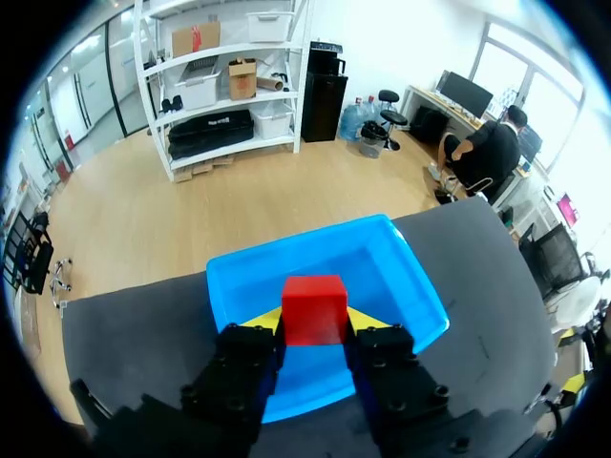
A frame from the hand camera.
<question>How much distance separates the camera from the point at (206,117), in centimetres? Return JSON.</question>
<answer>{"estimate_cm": 127}</answer>
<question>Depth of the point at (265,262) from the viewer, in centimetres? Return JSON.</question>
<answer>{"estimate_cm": 22}</answer>
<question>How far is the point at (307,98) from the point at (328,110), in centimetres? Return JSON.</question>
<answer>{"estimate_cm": 22}</answer>
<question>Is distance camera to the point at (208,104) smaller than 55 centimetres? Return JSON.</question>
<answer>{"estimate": false}</answer>
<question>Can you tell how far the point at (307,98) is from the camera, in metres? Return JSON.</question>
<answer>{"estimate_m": 1.44}</answer>
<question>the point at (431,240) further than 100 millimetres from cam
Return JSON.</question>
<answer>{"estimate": true}</answer>
